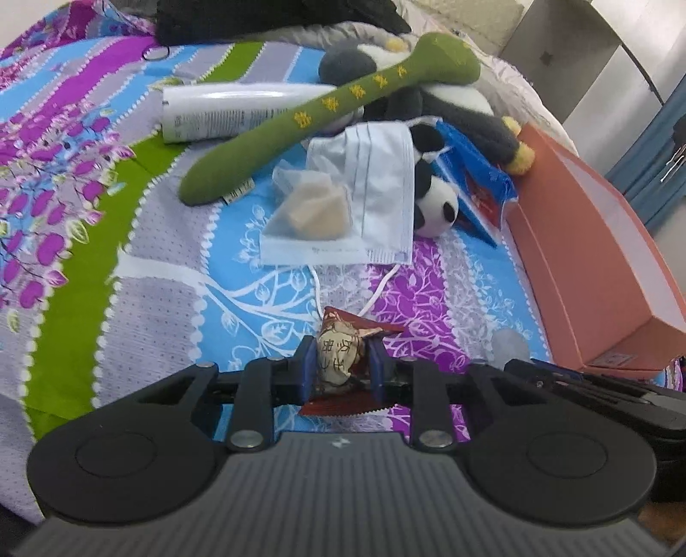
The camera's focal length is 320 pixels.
I need to know: is point x=386, y=390 over 1.8 in from the camera?
(A) Yes (B) No
-> A
Depth check: which is nearer the camera, point x=246, y=256 or point x=528, y=210?
(A) point x=246, y=256 (B) point x=528, y=210
-> A
which one is more distant point x=555, y=443 or point x=372, y=161
(A) point x=372, y=161 (B) point x=555, y=443
-> A
What depth does the camera see point x=572, y=335 at?
(A) 1.7 in (B) 9.9 in (C) 3.1 in (D) 5.5 in
-> B
depth from camera for point x=425, y=405
(A) 2.9 in (B) 4.1 in
-> A
